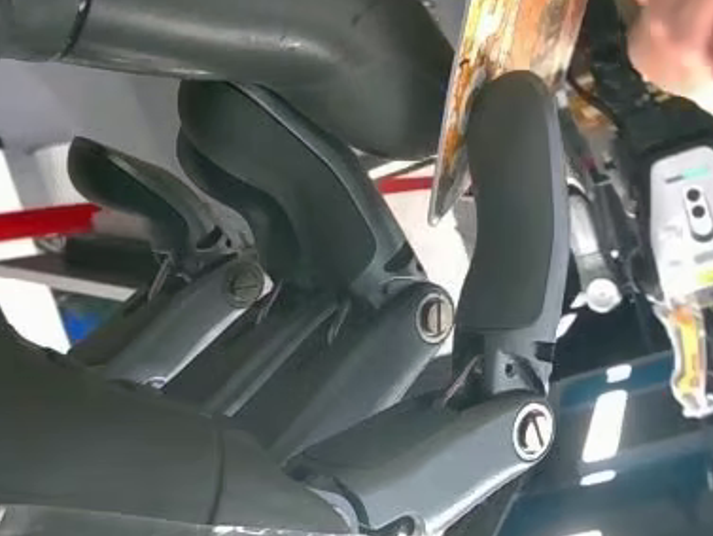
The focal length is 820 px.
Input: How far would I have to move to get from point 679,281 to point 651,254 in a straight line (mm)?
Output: Around 100 mm.
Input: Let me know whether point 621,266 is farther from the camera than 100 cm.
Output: yes
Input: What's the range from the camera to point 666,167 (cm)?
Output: Roughly 181.8 cm from the viewpoint.
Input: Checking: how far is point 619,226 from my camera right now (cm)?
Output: Roughly 196.0 cm from the viewpoint.
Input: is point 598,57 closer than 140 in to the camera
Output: yes
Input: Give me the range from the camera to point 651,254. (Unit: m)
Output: 1.862 m, roughly.
